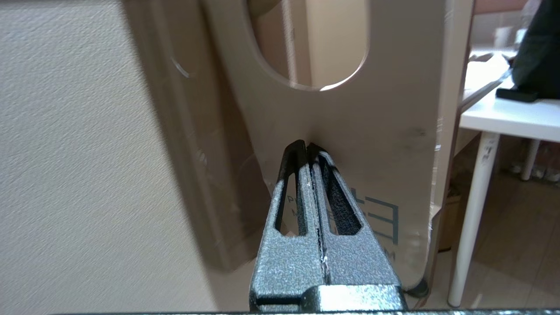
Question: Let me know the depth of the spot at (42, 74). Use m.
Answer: 0.105 m

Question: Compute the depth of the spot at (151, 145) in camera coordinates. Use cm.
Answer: 13.7 cm

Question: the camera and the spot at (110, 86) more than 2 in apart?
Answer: yes

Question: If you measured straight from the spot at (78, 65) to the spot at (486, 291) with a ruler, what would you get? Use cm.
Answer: 138.4 cm

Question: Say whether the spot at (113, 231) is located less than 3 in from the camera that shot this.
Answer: no

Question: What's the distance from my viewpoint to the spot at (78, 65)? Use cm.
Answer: 11.1 cm

